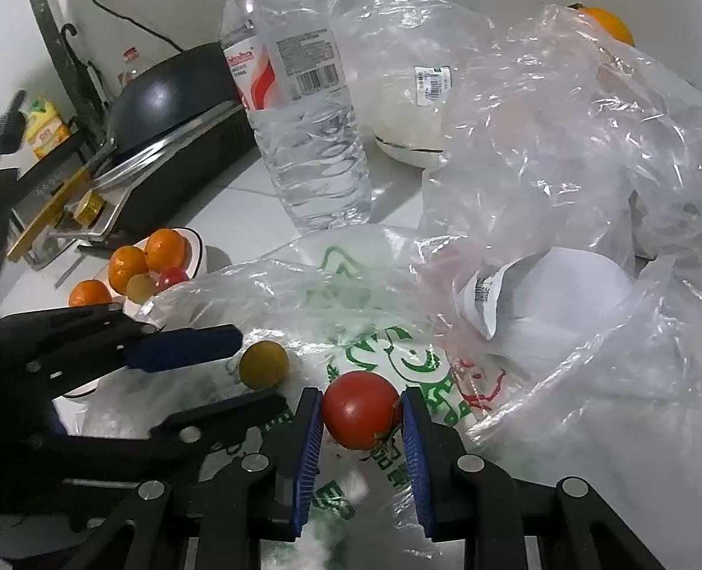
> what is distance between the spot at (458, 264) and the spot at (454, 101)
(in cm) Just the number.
7.5
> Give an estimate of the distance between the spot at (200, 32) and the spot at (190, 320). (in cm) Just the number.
69.9
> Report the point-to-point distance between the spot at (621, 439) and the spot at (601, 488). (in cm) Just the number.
2.0
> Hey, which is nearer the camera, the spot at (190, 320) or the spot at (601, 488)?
spot at (601, 488)
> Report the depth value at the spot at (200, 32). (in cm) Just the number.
54.0
